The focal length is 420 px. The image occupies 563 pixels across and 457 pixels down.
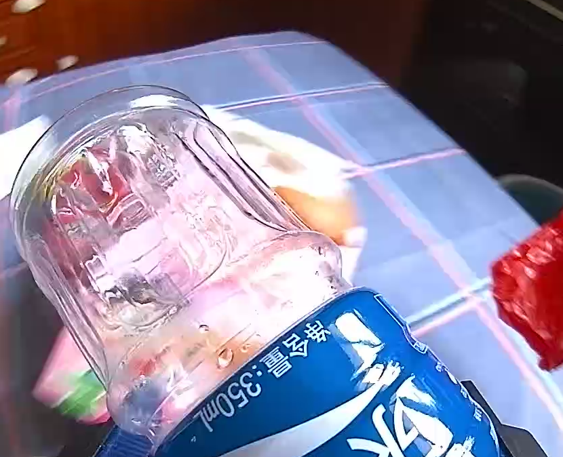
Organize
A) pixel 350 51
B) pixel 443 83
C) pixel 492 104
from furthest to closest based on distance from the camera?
pixel 350 51 > pixel 443 83 > pixel 492 104

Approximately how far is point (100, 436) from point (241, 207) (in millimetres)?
64

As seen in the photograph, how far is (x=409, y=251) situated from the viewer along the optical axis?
352mm

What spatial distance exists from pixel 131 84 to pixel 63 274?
496 mm

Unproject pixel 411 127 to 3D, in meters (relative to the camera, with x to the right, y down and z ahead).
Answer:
(0.158, -0.129, 0.493)

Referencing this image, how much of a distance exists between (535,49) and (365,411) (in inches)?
32.71

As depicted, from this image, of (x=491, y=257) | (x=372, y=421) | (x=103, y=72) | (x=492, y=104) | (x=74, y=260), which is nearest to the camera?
(x=372, y=421)

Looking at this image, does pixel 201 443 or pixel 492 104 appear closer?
pixel 201 443

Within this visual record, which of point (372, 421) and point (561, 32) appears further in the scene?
point (561, 32)

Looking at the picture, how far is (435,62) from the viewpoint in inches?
35.31

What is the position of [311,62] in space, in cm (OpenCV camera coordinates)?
(4.3, -25.2, 59.7)

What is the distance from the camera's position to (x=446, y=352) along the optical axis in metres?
0.286

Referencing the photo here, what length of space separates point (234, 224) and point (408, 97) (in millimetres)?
1055

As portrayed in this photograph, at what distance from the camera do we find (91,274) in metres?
0.092

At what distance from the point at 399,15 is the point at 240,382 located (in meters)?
1.087

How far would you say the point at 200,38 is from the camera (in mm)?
1230

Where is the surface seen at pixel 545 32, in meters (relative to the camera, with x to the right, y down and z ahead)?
(0.476, -0.383, 0.604)

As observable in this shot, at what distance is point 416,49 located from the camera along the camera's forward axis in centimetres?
94.1

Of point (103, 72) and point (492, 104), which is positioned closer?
point (103, 72)

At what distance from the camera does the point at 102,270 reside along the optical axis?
0.092m

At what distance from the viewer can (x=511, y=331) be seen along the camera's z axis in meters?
0.301

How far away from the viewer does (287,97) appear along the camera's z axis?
20.20 inches
